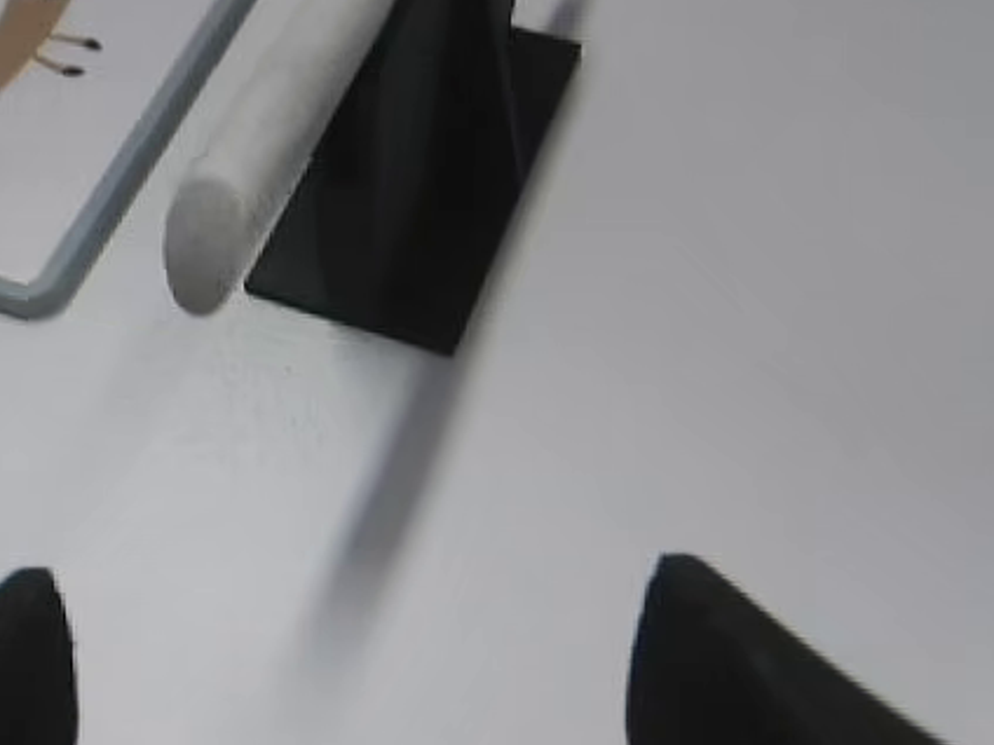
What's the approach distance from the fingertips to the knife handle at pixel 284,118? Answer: 153mm.
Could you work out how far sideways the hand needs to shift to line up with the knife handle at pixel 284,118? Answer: Left 13mm.
